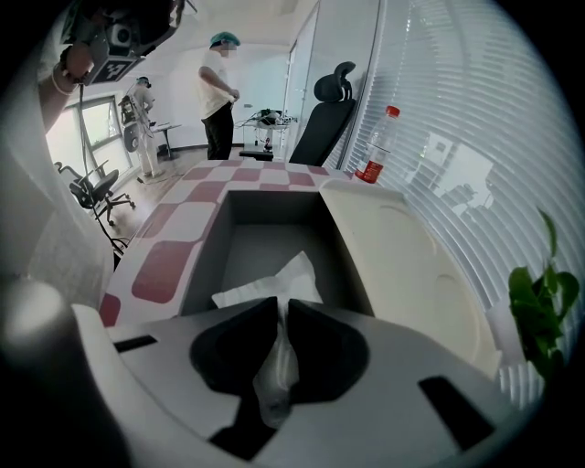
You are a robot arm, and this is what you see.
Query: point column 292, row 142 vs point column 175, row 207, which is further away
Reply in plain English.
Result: The more distant is point column 292, row 142.
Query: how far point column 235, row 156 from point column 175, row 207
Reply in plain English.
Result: I'd say 9.8 feet.
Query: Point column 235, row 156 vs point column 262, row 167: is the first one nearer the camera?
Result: no
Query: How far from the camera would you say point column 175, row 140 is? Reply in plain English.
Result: 8.6 feet or so.
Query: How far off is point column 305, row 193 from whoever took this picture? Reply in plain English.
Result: Its depth is about 0.5 feet.
